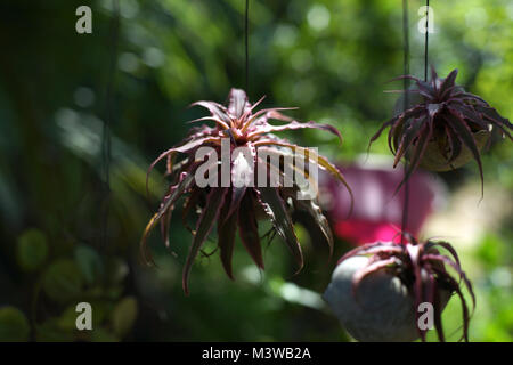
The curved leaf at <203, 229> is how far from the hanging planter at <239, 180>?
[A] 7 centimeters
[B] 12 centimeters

A

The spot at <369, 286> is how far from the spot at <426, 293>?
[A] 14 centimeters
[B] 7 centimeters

B

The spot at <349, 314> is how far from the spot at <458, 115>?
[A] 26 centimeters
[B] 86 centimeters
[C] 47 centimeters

A

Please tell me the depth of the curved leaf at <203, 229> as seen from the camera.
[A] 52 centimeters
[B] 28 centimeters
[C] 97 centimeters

C

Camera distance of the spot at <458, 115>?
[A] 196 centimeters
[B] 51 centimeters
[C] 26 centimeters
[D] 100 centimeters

D

